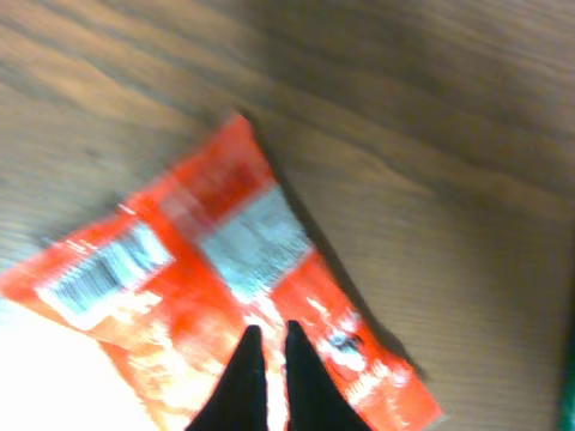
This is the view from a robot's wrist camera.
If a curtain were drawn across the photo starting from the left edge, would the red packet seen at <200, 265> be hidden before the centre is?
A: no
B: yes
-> B: yes
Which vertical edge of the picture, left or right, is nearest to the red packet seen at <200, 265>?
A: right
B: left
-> B: left
